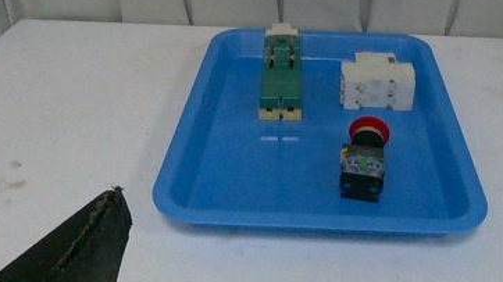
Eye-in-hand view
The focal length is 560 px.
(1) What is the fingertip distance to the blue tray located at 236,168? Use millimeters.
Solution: roughly 411 mm
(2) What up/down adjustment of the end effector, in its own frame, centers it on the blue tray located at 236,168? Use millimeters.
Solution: down 253 mm
